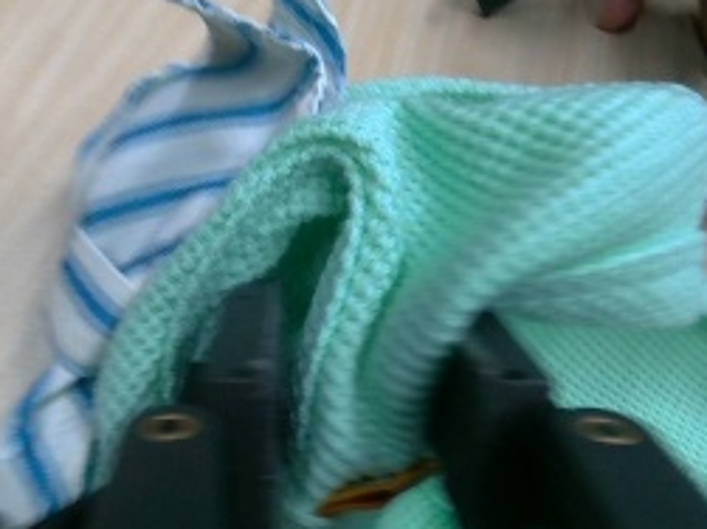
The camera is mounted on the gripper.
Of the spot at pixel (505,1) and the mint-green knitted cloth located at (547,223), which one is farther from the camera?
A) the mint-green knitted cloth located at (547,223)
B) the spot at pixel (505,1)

B) the spot at pixel (505,1)

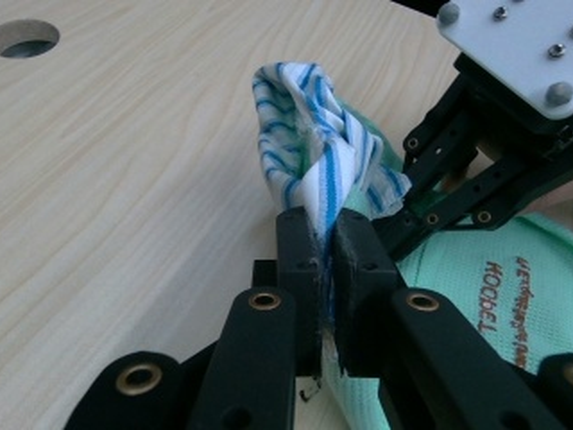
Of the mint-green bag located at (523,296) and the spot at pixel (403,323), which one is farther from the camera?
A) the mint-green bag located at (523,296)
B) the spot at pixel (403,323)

A) the mint-green bag located at (523,296)

